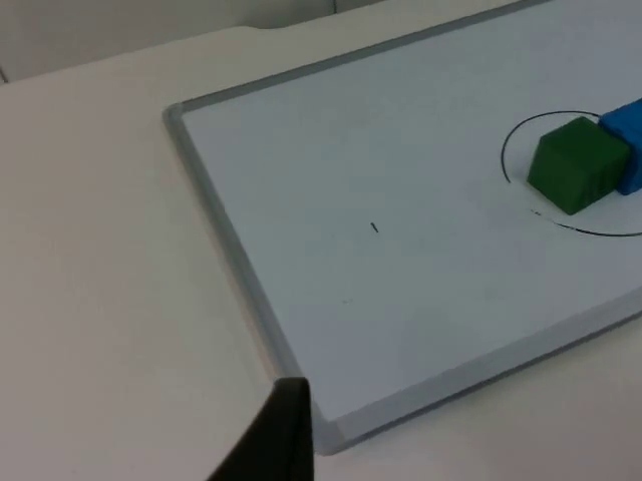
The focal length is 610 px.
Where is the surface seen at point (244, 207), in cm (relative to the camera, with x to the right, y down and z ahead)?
(-7.0, -3.7, 53.0)

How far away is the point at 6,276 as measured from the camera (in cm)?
49.5

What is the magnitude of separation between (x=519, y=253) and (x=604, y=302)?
0.070 m

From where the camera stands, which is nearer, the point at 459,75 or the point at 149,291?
the point at 149,291

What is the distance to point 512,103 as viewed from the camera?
60.0cm

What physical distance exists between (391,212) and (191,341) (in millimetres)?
195

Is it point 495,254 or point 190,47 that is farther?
point 190,47

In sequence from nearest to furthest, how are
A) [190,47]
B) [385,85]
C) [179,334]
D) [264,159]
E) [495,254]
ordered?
[179,334] → [495,254] → [264,159] → [385,85] → [190,47]

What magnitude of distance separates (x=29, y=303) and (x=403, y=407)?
0.965 ft

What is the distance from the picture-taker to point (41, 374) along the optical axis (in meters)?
0.435

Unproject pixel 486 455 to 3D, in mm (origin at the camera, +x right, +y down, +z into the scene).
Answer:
(100, 127, 385)

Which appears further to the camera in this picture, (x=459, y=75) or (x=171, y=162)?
(x=459, y=75)

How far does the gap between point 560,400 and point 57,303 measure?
0.370 meters

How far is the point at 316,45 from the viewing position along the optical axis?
69.0cm

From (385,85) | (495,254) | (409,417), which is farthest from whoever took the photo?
(385,85)

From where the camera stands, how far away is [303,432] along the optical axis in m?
0.098

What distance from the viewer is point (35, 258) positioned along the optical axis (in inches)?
19.93

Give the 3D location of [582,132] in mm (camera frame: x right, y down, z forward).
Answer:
(203, -94, 491)

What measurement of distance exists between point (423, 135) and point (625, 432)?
12.05 inches

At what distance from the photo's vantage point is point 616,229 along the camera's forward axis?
49.2 cm

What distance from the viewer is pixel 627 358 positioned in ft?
1.391

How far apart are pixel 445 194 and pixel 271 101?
0.212 metres

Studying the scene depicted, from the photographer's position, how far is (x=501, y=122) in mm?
583
